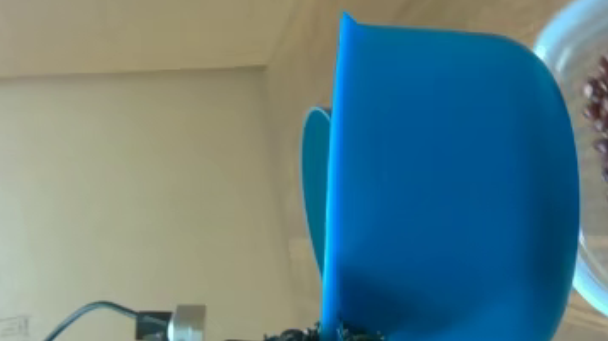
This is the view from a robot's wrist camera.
From where the picture was taken, the point at (184, 163) is about 48.0 inches away.
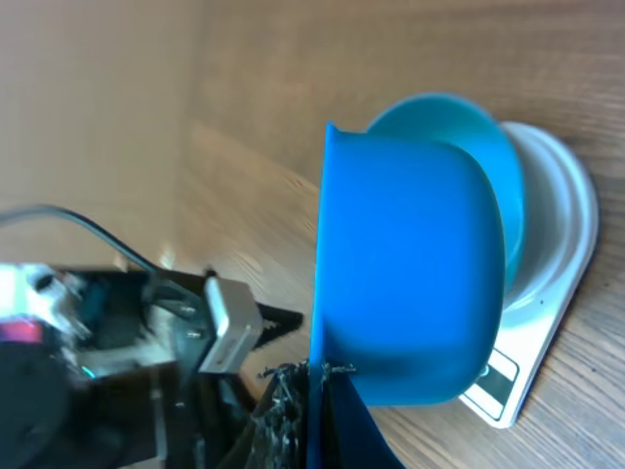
From where the picture was taken, the point at (136, 140) is about 37.5 inches away.
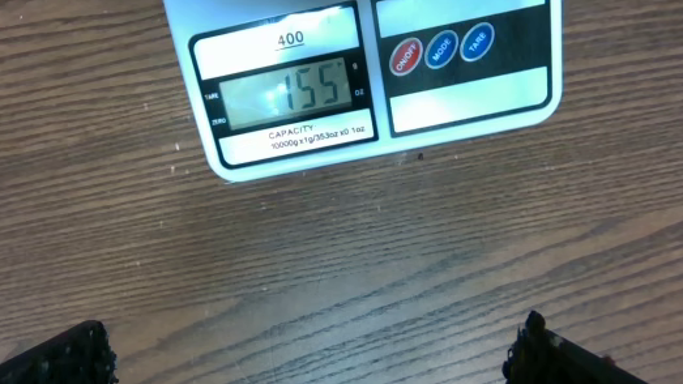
From where the picture was taken, the point at (133, 286) is about 8.1 inches away.
